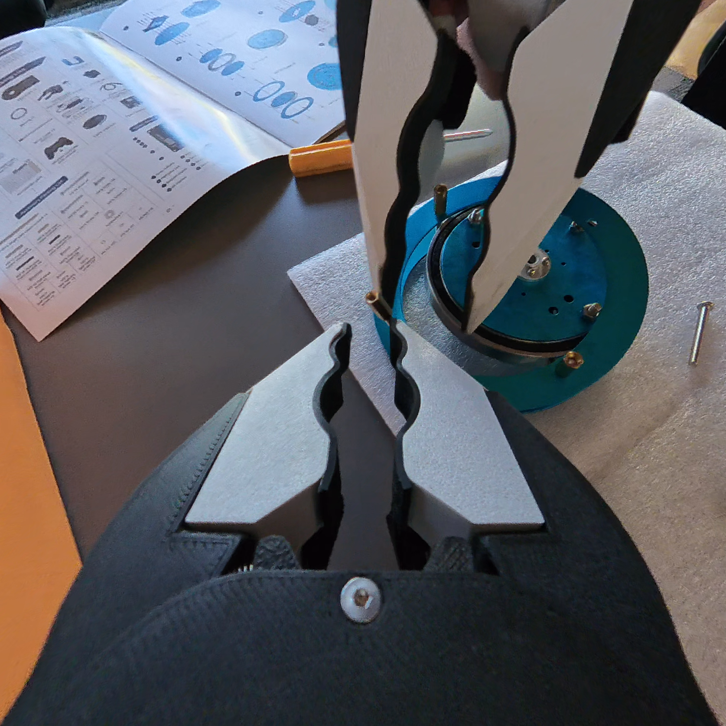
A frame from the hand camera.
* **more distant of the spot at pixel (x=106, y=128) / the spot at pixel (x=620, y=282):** The spot at pixel (x=106, y=128)
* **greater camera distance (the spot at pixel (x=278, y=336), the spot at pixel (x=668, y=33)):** The spot at pixel (x=278, y=336)
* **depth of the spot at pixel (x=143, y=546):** 0.06 meters
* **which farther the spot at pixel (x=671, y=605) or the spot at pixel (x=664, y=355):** The spot at pixel (x=664, y=355)
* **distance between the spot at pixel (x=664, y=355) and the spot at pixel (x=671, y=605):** 0.11 meters
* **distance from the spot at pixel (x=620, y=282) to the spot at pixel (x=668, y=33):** 0.09 meters
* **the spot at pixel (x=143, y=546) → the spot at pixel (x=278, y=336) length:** 0.14 meters
